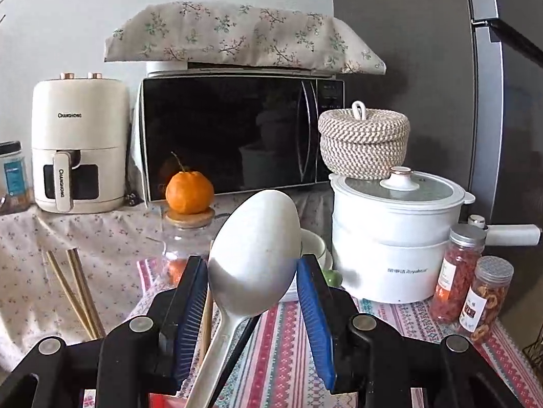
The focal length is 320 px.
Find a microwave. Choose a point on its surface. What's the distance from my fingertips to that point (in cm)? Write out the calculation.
Where the fingertips would meet: pixel (256, 270), depth ≈ 12.9 cm
Microwave: pixel (244, 129), depth ≈ 63.1 cm
Ahead = object depth - fingertip depth = 63.1 - 12.9 = 50.2 cm
Right of the fingertips ≈ -1.9 cm
Down from the fingertips ≈ -14.5 cm
Total distance = √(ahead² + right² + down²) = √(50.2² + (-1.9)² + (-14.5)²) = 52.3 cm
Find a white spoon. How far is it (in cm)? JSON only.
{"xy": [256, 249], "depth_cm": 11.7}
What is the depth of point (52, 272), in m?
0.573
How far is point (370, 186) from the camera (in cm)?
47.9
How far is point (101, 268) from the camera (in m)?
0.618
